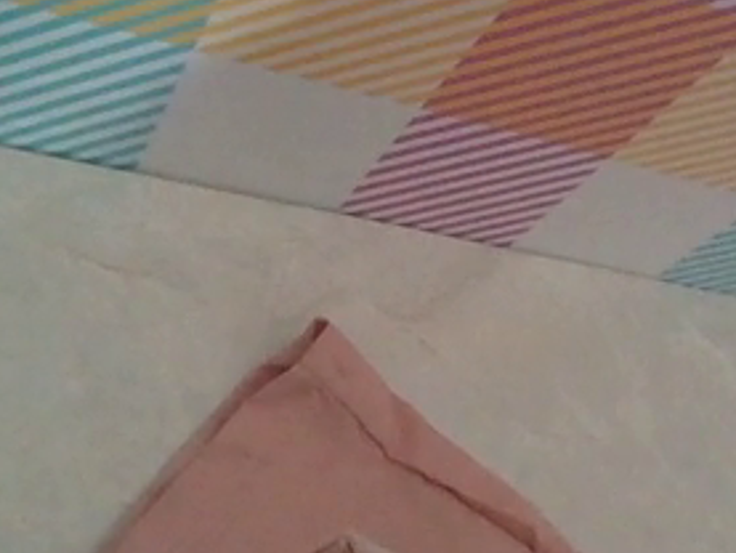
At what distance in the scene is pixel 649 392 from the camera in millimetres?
488

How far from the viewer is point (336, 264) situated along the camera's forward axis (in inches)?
17.35

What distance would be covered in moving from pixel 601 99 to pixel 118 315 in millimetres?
197

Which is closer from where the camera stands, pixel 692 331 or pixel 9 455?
pixel 9 455

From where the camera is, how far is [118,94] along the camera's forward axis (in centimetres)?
37.5

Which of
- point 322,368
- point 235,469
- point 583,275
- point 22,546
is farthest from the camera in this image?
point 583,275

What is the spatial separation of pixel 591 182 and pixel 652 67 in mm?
75

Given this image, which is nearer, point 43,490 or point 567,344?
point 43,490

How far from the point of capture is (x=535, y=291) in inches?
19.04

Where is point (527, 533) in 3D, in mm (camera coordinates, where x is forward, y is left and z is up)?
(420, -65, -105)

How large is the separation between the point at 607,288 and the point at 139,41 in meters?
0.259

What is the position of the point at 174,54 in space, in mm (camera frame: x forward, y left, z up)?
(359, 66, 75)

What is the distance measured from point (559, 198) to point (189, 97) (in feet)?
0.548

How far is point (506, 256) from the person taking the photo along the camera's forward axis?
1.592 ft

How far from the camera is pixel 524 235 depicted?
0.479 meters

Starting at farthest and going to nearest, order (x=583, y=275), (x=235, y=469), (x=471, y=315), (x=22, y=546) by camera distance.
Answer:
(x=583, y=275) → (x=471, y=315) → (x=235, y=469) → (x=22, y=546)

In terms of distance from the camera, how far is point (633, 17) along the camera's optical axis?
35.4 cm

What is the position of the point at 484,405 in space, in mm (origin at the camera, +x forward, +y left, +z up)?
(442, -50, -55)

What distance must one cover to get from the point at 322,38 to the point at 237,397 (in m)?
0.135

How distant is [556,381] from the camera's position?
18.34 inches

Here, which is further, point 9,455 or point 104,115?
point 104,115

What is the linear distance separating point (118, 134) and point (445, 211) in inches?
5.64

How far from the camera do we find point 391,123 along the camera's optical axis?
399 mm
